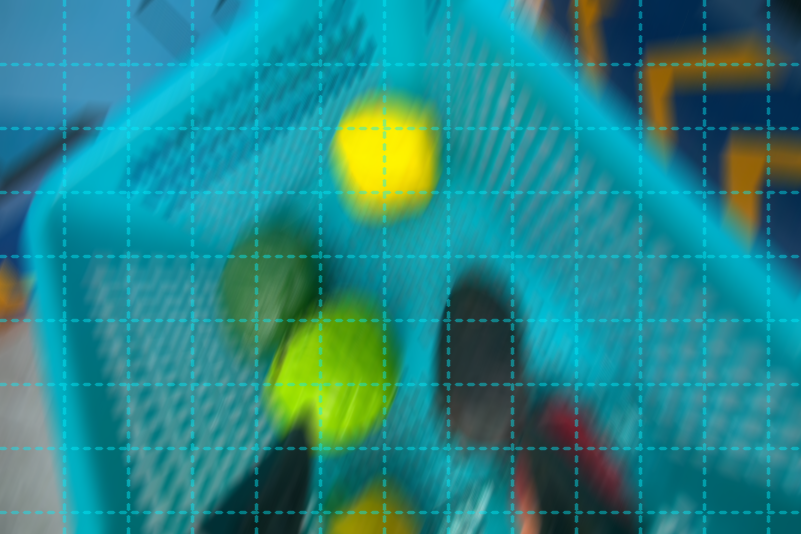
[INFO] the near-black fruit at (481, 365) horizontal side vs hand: Right
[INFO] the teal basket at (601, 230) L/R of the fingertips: Right
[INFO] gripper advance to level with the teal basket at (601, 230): 3 inches
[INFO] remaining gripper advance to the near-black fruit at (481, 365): 2 inches
